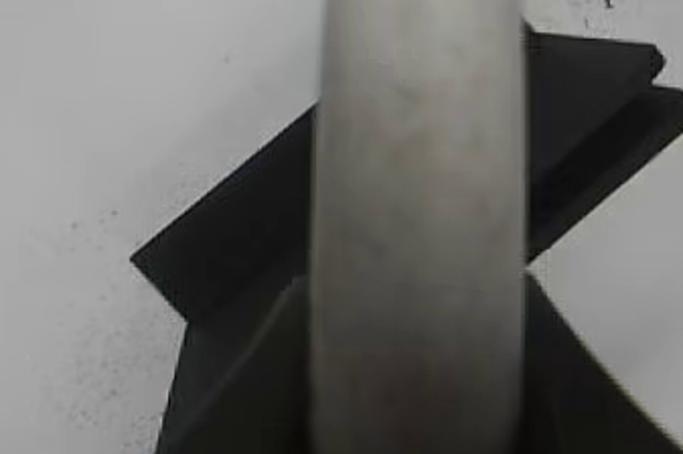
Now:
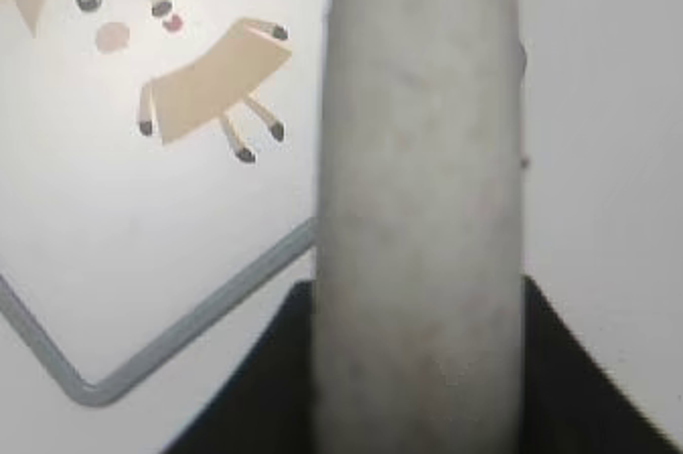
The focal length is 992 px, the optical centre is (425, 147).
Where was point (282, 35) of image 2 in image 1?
out of view
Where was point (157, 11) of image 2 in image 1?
out of view
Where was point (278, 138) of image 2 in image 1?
out of view
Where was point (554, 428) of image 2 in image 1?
on the gripper
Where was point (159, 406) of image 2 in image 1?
out of view
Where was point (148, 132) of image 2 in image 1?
out of view
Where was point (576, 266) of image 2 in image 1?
out of view
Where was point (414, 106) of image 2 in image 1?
moved
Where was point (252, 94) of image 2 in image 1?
out of view
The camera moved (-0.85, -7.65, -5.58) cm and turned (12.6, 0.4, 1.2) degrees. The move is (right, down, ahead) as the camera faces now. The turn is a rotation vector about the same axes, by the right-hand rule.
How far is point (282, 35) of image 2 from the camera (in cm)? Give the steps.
Match in image 1: out of view, so can't triangulate
Depth ≈ 39.7 cm
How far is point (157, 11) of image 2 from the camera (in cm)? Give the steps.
Match in image 1: out of view, so can't triangulate
Depth ≈ 38.9 cm
